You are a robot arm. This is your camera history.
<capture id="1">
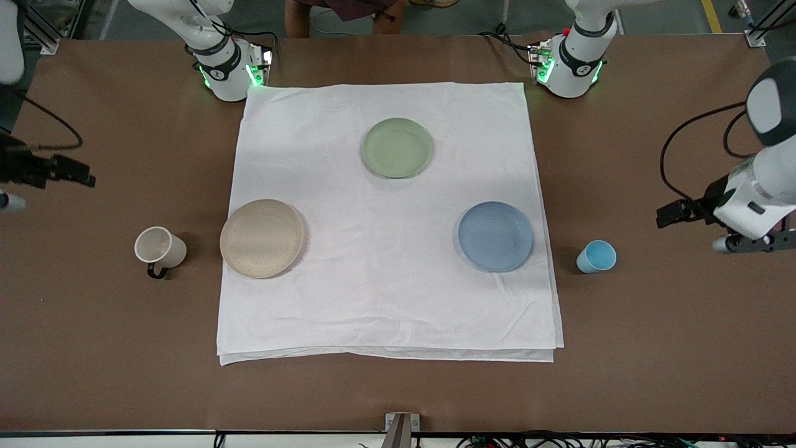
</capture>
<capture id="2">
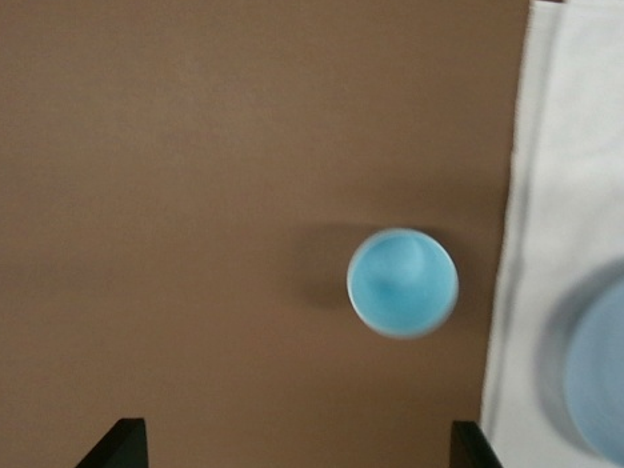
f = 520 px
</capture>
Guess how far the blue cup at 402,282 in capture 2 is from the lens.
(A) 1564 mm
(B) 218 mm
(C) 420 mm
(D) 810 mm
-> (C)
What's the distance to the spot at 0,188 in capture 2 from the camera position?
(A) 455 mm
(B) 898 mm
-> (A)
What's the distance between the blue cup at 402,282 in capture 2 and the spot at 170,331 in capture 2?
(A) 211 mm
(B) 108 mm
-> (A)
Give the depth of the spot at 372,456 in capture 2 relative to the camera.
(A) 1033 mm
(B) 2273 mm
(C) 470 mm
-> (C)
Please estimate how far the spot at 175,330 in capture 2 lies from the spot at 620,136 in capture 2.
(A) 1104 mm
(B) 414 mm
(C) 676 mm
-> (B)
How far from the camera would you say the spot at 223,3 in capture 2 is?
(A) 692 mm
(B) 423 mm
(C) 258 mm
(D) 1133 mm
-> (B)
